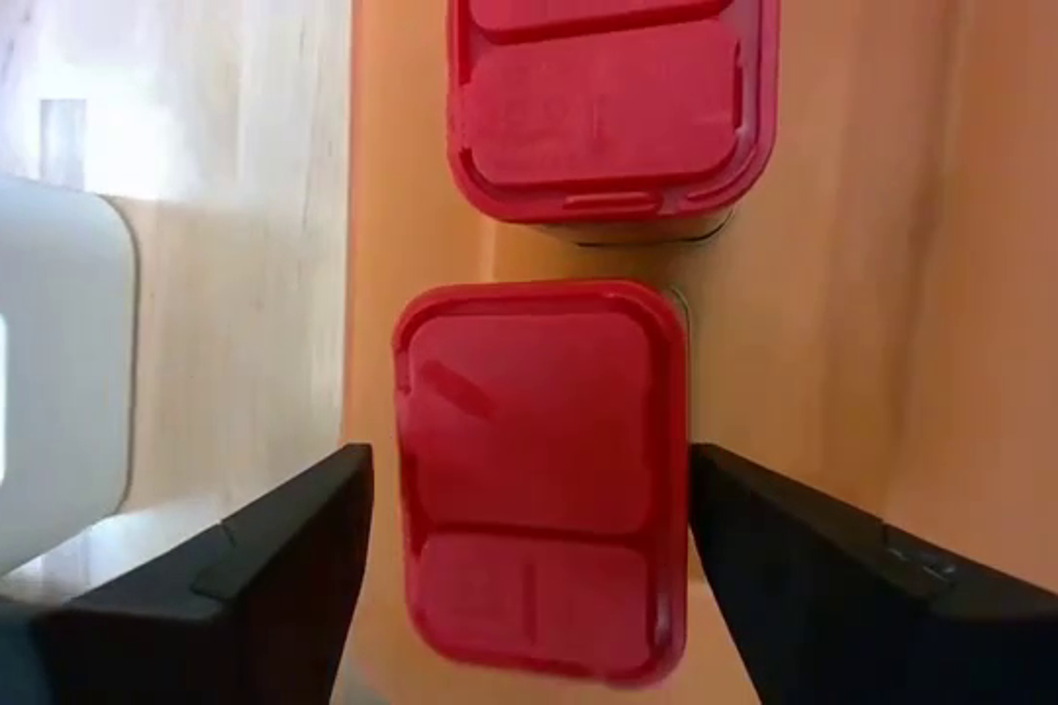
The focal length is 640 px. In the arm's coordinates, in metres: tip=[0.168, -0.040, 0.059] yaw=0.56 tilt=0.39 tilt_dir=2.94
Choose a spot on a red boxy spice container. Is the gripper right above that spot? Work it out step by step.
Red boxy spice container: pixel (539, 365)
Going straight down, the gripper lands at: (532, 468)
Error right in the picture ≈ 0.004 m
Error up in the picture ≈ 0.019 m
Picture right, in the arm's axes = (cos(yaw), sin(yaw)) = (cos(0.56), sin(0.56)) = (0.847, 0.531)
Picture up, in the arm's axes = (-sin(yaw), cos(yaw)) = (-0.531, 0.847)
Move = error right · picture right + error up · picture up = 0.004 · (0.847, 0.531) + 0.019 · (-0.531, 0.847) = (-0.007, 0.018) m
Target = tip + move = (0.168, -0.040) + (-0.007, 0.018) = (0.161, -0.022) m
Length of the move = √((-0.007)² + 0.018²) = 0.019 m
Lined up (within 0.02 m)? 0.019 < 0.02, so yes
